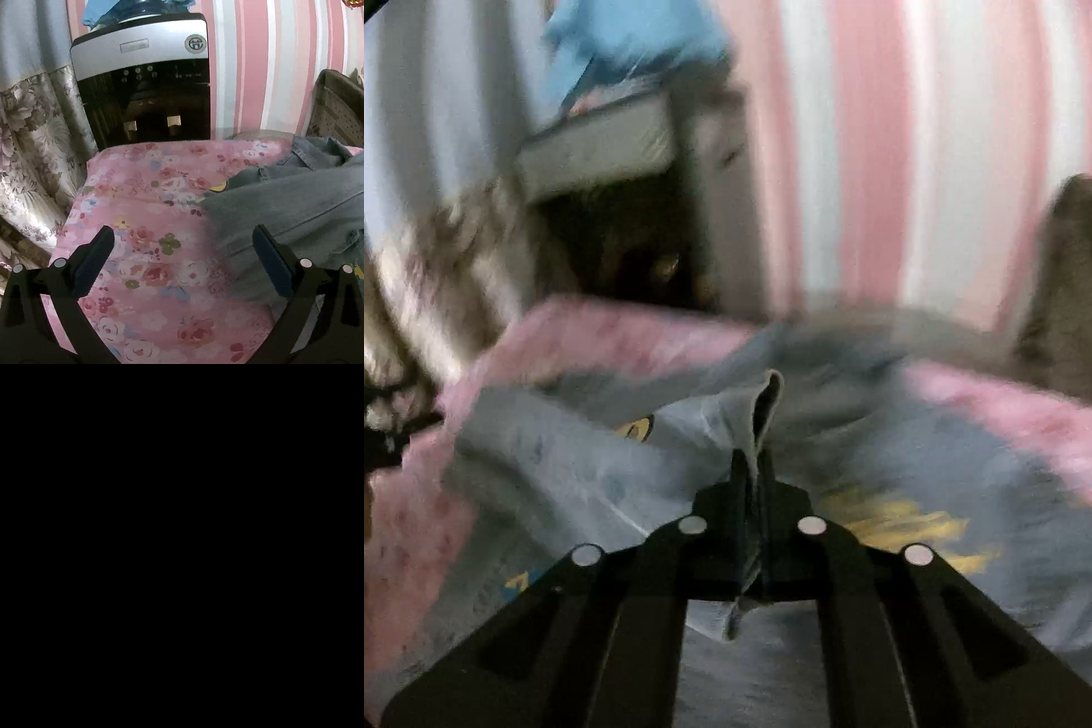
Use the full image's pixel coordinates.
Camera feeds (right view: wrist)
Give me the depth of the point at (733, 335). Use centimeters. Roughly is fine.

~39 centimeters

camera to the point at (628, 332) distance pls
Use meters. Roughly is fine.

~0.43 meters

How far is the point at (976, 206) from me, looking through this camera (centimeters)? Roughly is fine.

~51 centimeters

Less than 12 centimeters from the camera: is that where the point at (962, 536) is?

no

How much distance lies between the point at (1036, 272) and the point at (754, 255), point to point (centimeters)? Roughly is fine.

~67 centimeters

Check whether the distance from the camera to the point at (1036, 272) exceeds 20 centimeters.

yes

